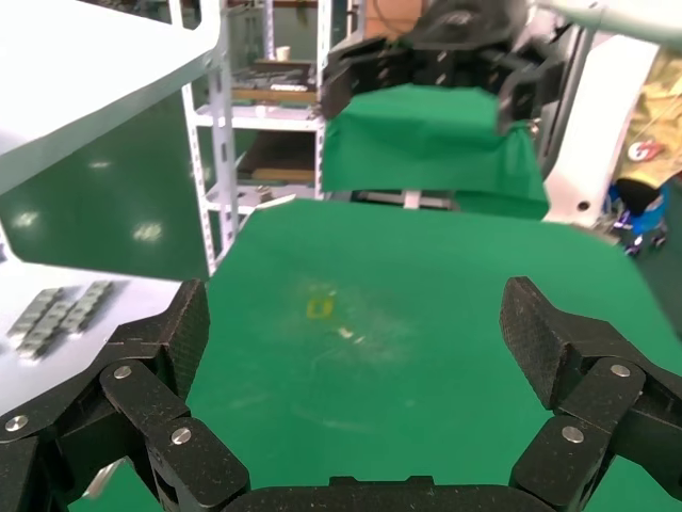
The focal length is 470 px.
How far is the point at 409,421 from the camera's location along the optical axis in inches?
17.41

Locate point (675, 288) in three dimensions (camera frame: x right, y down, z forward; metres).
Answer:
(1.576, 0.154, 2.241)

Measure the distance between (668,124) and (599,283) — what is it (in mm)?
1628

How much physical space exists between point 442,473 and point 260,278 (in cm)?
33.5

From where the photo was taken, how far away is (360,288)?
615 mm

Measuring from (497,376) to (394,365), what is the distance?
0.356 feet

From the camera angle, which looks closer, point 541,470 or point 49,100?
point 541,470

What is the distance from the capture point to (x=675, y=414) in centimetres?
10.1

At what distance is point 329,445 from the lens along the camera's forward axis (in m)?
0.415

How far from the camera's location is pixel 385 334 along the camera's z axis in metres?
0.544

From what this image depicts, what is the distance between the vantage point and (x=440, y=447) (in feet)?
1.379

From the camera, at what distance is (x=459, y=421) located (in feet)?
1.465

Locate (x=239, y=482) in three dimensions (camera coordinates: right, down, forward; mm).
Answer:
(-17, 38, 77)

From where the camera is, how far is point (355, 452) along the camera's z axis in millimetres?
409

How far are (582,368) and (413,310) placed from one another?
46.9 centimetres

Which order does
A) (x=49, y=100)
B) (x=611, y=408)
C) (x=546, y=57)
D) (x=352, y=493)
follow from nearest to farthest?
(x=352, y=493)
(x=611, y=408)
(x=546, y=57)
(x=49, y=100)

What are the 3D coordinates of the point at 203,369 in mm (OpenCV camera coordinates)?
(-146, 119, 480)

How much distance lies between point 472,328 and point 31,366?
1.901 ft

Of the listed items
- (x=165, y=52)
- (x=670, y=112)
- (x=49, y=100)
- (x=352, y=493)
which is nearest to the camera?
(x=352, y=493)

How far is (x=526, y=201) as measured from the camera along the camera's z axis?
4.625 ft

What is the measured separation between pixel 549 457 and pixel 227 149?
68.5 centimetres

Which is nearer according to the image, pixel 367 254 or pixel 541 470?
pixel 541 470
